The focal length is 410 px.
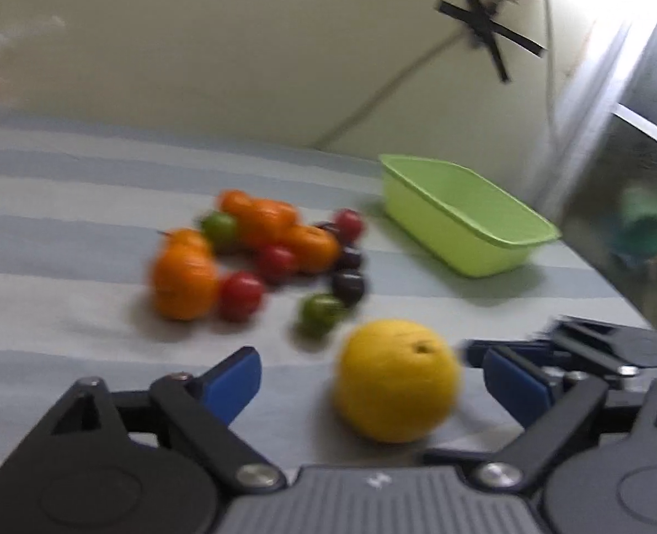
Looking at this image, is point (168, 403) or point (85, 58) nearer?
point (168, 403)

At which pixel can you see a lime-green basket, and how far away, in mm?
(457, 231), 337 mm

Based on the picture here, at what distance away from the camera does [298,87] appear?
48.9 centimetres

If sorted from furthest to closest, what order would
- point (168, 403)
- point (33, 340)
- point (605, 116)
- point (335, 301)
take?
1. point (605, 116)
2. point (335, 301)
3. point (33, 340)
4. point (168, 403)

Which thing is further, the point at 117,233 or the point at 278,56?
the point at 278,56

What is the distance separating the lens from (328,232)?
1.049ft

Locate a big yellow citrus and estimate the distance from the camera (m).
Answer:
(396, 380), 0.180 m

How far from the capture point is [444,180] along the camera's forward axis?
491 mm

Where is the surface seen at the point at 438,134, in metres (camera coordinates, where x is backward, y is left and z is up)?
(-0.608, -0.170, 0.210)

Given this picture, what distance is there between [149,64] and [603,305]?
619 millimetres

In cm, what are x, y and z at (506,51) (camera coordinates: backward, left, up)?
(-53.8, -27.2, 34.1)

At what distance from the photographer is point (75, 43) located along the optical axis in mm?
349

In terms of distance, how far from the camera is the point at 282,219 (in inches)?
11.40

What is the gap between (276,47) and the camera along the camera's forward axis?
1.460 feet

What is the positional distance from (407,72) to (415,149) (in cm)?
13.1

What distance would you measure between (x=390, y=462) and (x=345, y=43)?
0.47 metres

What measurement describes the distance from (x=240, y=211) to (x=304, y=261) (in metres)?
0.06

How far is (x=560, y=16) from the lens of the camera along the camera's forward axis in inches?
20.27

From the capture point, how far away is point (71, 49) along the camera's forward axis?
35.2 cm
